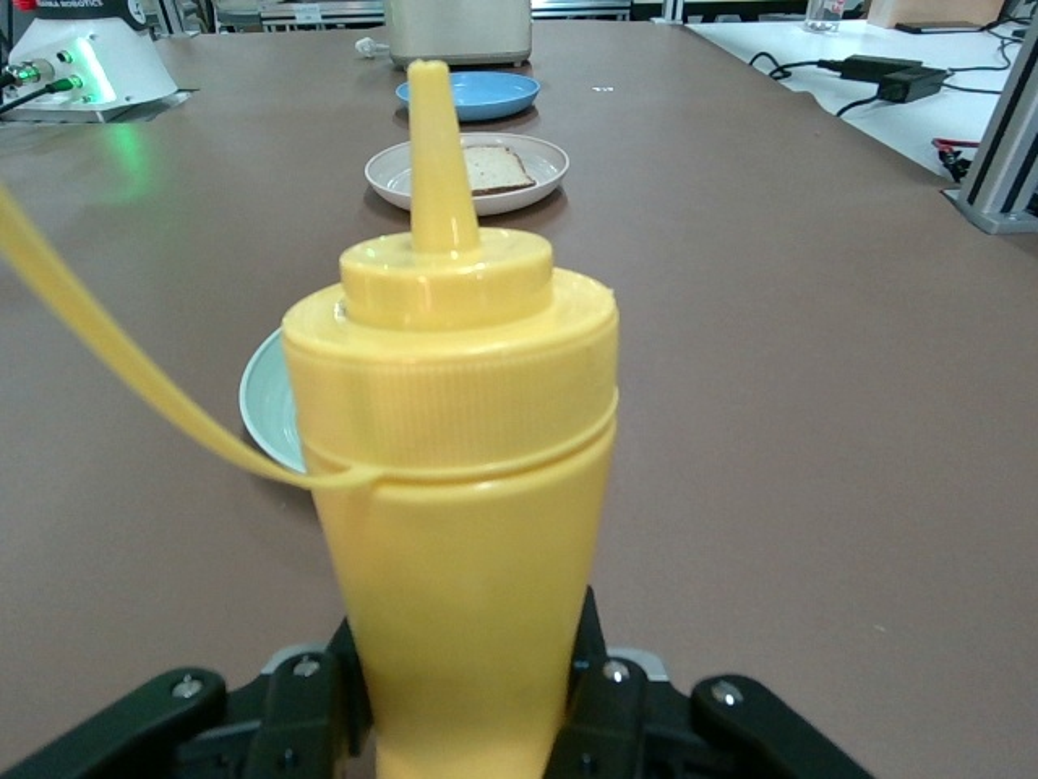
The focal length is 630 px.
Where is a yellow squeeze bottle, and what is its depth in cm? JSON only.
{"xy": [451, 372], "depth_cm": 8.0}
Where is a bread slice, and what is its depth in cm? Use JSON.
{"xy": [495, 169], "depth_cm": 61.8}
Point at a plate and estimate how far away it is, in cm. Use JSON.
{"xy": [386, 171], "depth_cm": 62.6}
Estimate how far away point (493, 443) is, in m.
0.084
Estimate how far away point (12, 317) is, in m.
0.444
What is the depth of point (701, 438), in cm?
33.1
